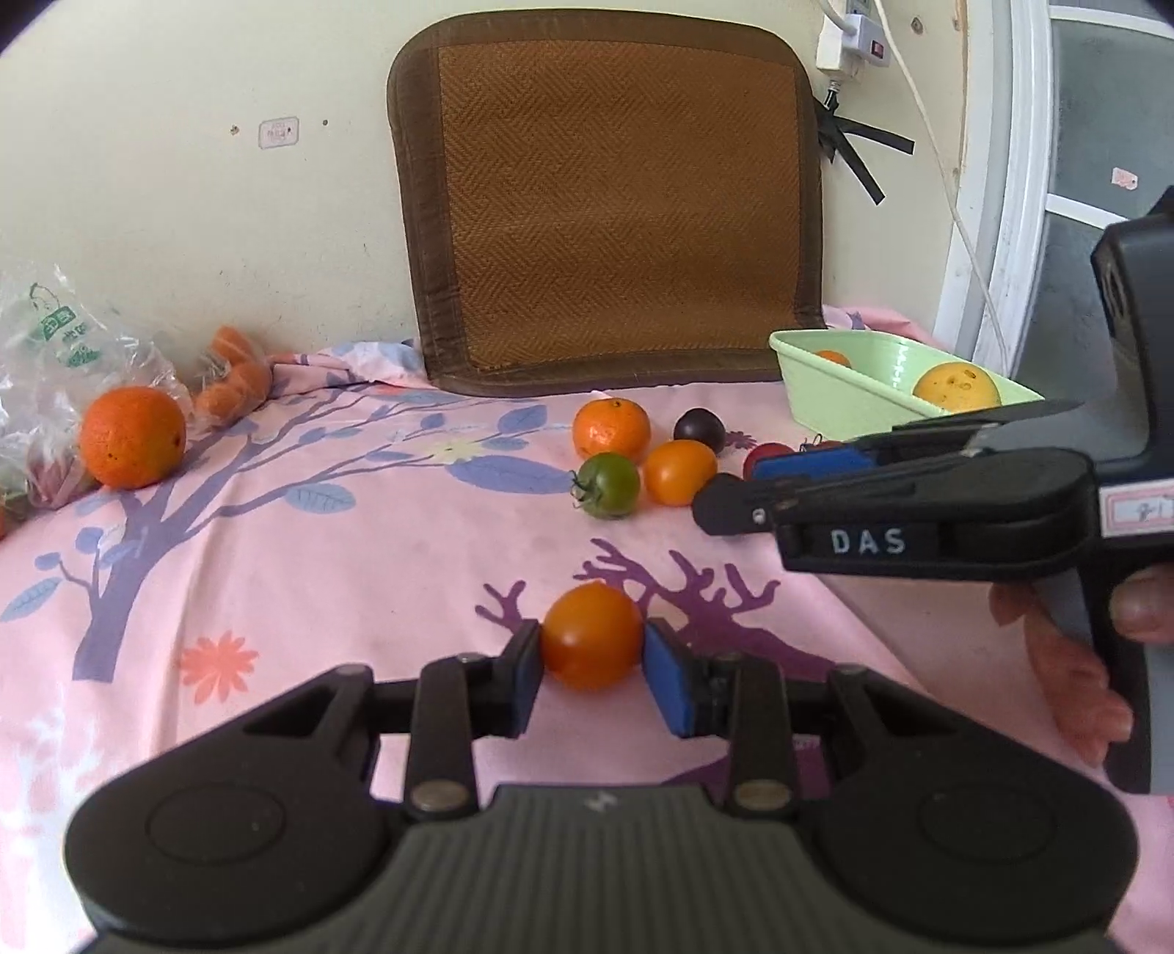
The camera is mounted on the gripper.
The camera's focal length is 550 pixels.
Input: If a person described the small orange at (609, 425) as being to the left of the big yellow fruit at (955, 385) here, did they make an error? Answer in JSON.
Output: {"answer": "no"}
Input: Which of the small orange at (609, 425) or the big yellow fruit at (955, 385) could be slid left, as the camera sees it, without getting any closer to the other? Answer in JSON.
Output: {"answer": "the small orange"}
